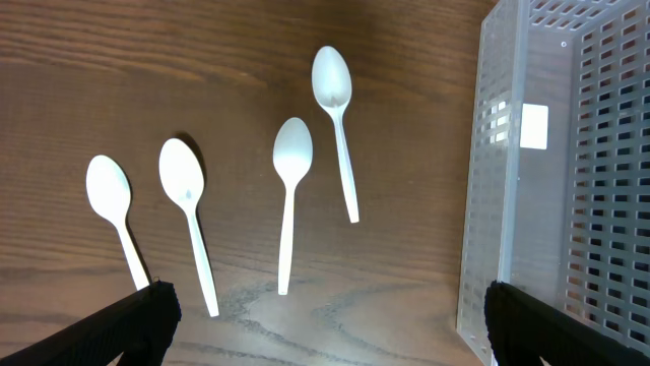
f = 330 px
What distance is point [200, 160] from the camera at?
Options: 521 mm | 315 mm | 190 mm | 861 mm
315 mm
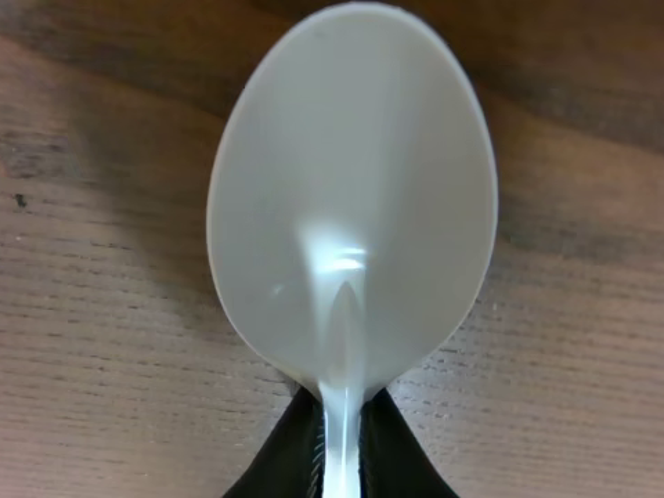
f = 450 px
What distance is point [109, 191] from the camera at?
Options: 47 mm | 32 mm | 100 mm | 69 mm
69 mm
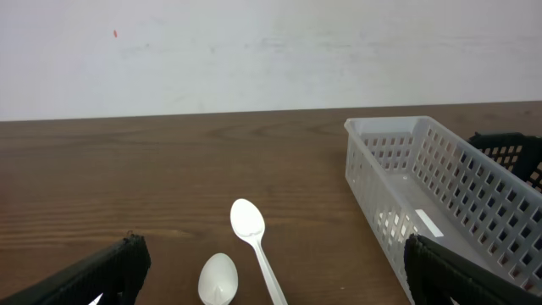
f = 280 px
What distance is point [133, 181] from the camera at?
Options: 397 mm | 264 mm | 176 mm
397 mm
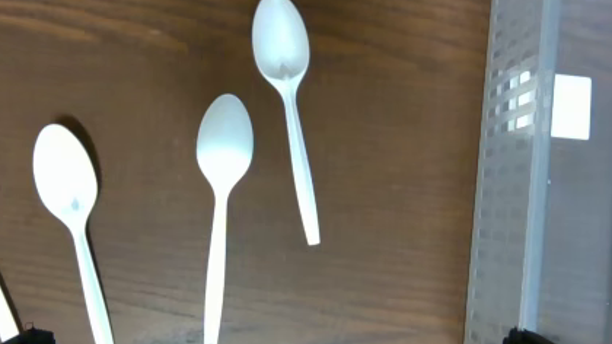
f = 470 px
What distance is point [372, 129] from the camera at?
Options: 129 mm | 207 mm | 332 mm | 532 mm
332 mm
